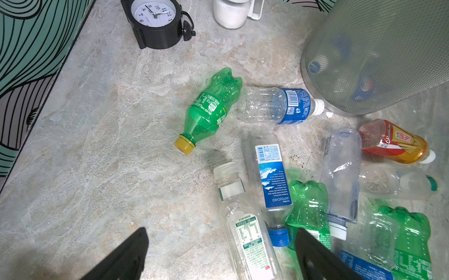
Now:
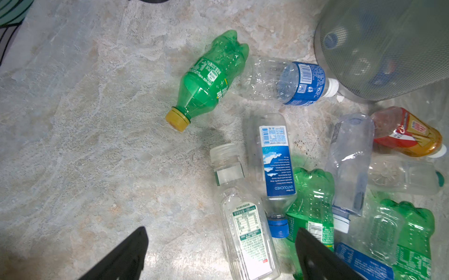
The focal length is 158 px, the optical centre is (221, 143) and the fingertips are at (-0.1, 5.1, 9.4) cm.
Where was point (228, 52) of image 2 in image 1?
[225, 84]
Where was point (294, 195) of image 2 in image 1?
[290, 206]
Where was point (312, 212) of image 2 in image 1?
[308, 221]
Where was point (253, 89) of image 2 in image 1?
[248, 114]
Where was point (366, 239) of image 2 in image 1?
[363, 245]
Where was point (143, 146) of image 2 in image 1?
[156, 169]
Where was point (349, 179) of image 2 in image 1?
[344, 188]
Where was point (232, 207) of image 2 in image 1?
[235, 219]
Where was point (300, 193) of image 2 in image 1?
[297, 204]
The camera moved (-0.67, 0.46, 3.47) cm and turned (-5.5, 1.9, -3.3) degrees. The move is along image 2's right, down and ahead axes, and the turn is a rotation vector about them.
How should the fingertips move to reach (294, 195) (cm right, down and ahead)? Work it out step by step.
In image 1: (290, 206)
Lens distortion: small
Without the rotation = (290, 206) rotated by (5.5, -1.9, 3.3) degrees = (279, 192)
Shift in x = 279 - 294 = -15 px
Pixels from centre = 279 - 221 = 58 px
Depth = (focal length * move right - pixels from centre * move ahead) / shift = (158 * (-0.67) - 58 * 3.47) / (-15) = (-105.86 - 201.26) / (-15) = -307.12 / (-15) = 20.5 cm
Right of the camera ≈ 9.5 cm
Down from the camera ≈ 6.4 cm
From the fingertips = (right, down, depth) - fingertips = (9.5, 6.4, 20.5) - (-0.1, 5.1, 9.4) = (9.6, 1.3, 11.1) cm
Would the fingertips close on that exact spot? no
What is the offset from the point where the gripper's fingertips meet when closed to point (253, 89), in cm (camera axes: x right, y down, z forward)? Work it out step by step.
In image 1: (248, 114)
Lens distortion: small, but non-square pixels can throw off triangulation
Depth by eye ≈ 23.4 cm
Right of the camera ≈ 4.8 cm
Down from the camera ≈ -7.5 cm
From the fingertips = (right, down, depth) - fingertips = (4.8, -7.5, 23.4) - (-0.1, 5.1, 9.4) = (4.9, -12.6, 14.0) cm
Would the fingertips close on that exact spot? no
